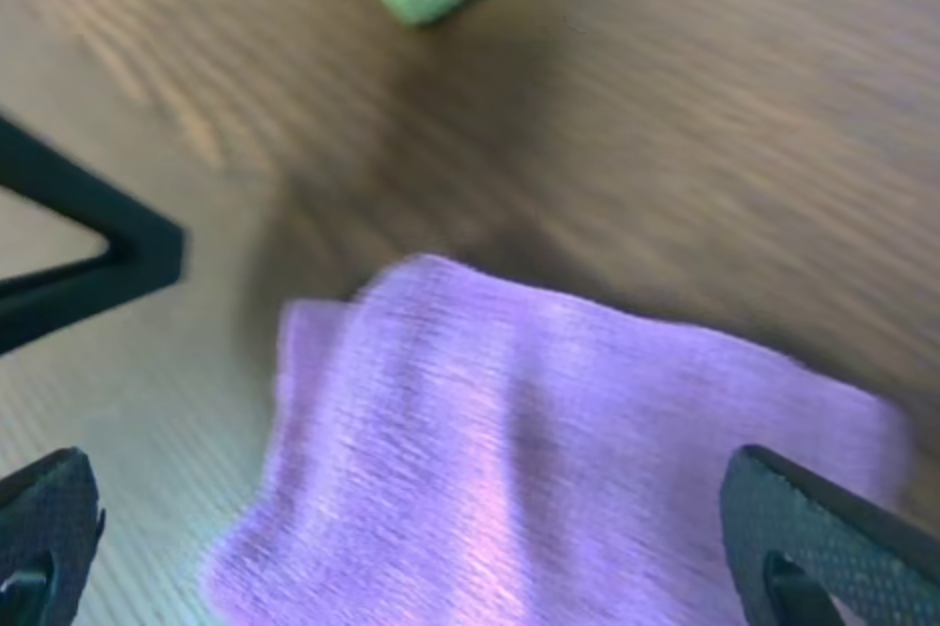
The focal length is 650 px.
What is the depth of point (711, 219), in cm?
20.8
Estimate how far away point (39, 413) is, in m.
0.27
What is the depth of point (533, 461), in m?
0.16
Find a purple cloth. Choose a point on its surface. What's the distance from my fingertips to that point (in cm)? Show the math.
Where the fingertips would meet: pixel (396, 501), depth ≈ 9.5 cm
Purple cloth: pixel (513, 423), depth ≈ 16.4 cm
Ahead = object depth − fingertip depth = 16.4 − 9.5 = 6.9 cm
Right of the fingertips ≈ 2.9 cm
Down from the fingertips ≈ 0.6 cm
Total distance = √(ahead² + right² + down²) = √(6.9² + 2.9² + 0.6²) = 7.5 cm
